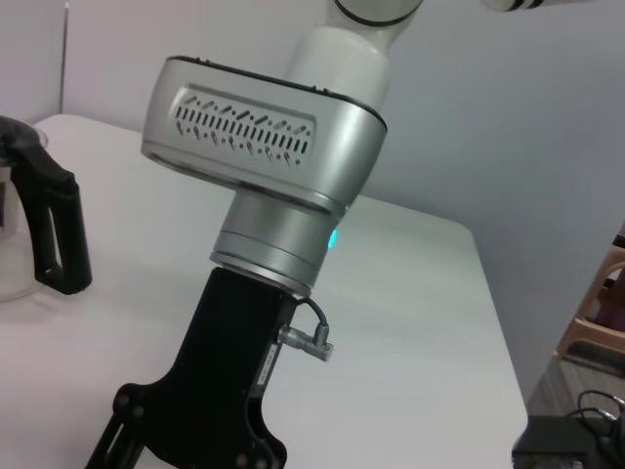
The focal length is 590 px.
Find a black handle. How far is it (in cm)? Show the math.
Location: (49, 191)
Edge pixels: (28, 126), (73, 293)
Size in the image = √((73 − 28)² + (293 − 126)²) = 173 px
Actual size ≈ 12.9 cm
Distance = focal length × actual size ÷ size in the image = 590 × 12.9 ÷ 173 = 44.0 cm
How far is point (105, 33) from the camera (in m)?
0.781
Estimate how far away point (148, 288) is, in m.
0.513
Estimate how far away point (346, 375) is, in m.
0.475
